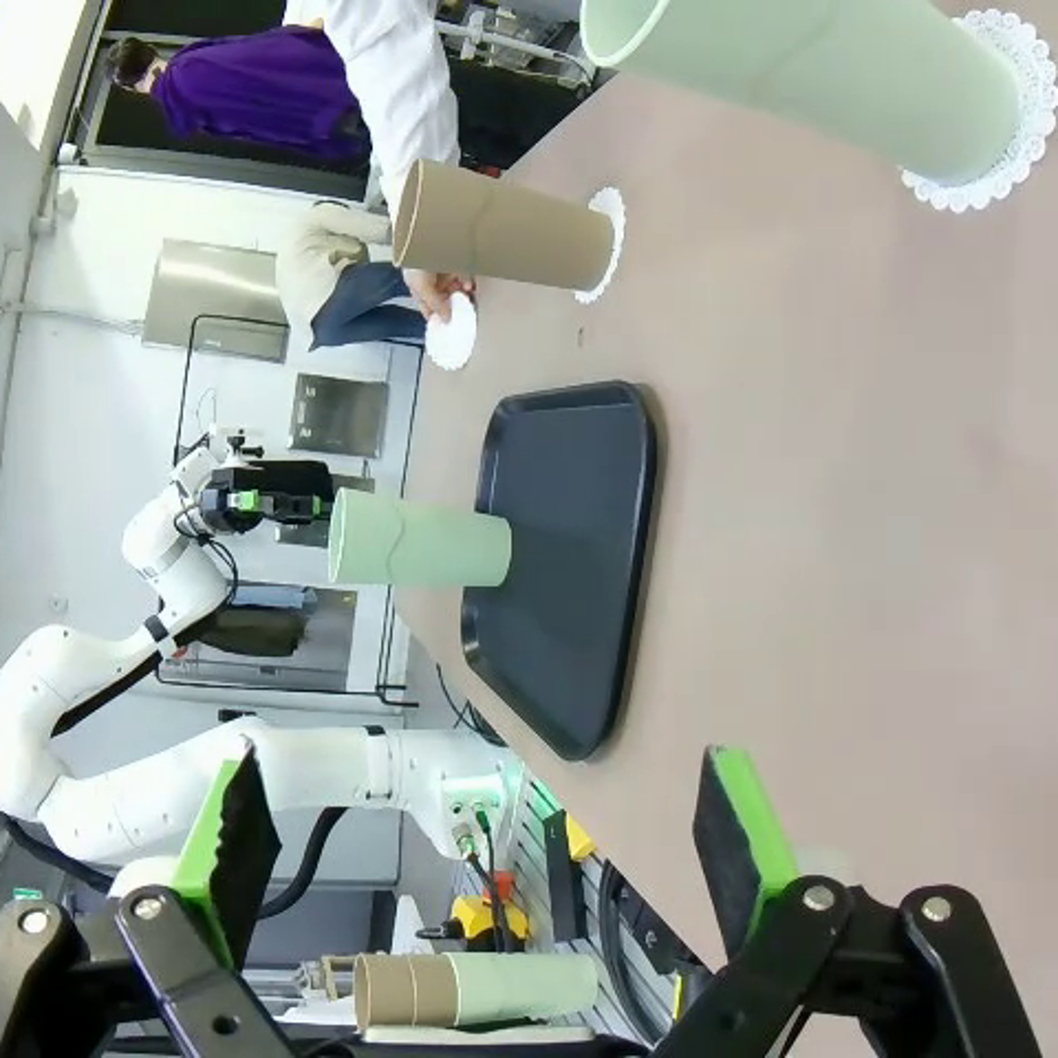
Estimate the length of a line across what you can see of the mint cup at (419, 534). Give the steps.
Real size: about 7.2 cm
Opposite edges: (418, 586), (421, 504)
Size in pixels = sqrt((421 - 418)^2 + (586 - 504)^2) = 82 px
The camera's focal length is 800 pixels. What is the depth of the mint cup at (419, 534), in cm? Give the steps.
Depth = focal length * real size / size in pixels = 800 * 7.2 / 82 = 70.2 cm
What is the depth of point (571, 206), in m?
0.58
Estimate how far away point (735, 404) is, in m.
0.41
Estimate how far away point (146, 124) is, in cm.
377.3
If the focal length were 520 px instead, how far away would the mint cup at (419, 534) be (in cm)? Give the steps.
Depth = focal length * real size / size in pixels = 520 * 7.2 / 82 = 45.7 cm
